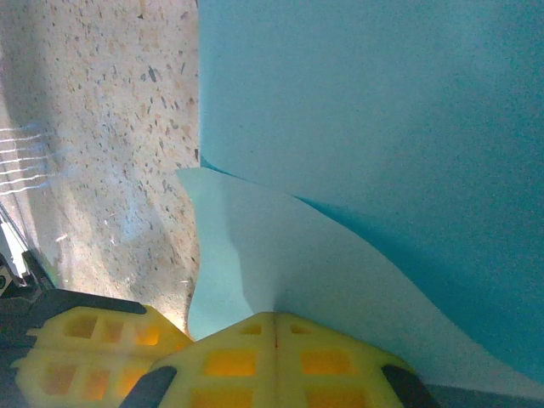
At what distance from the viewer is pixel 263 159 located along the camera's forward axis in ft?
0.256

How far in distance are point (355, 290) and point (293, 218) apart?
20 mm

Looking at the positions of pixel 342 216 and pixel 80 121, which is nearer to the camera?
pixel 342 216

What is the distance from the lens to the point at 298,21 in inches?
2.41

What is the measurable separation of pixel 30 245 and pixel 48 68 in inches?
13.63

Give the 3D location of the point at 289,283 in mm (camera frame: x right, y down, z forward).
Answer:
(4, 19, 84)

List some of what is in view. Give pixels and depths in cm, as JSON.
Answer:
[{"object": "flat sheet", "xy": [382, 102], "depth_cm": 5.5}]

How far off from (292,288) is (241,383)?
29 millimetres

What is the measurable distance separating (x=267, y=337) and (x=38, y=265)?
45.2 cm

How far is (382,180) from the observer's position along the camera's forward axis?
0.193 feet

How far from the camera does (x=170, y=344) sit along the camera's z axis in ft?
0.422

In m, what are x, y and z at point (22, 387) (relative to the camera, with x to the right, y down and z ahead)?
(-0.076, 0.054, 0.100)

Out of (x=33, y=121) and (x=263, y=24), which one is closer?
(x=263, y=24)

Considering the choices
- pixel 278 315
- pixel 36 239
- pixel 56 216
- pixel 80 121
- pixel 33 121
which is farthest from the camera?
pixel 36 239

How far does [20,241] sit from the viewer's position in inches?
19.18

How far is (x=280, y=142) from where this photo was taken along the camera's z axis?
0.239 ft

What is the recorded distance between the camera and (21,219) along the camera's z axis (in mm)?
411

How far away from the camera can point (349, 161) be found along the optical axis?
62mm
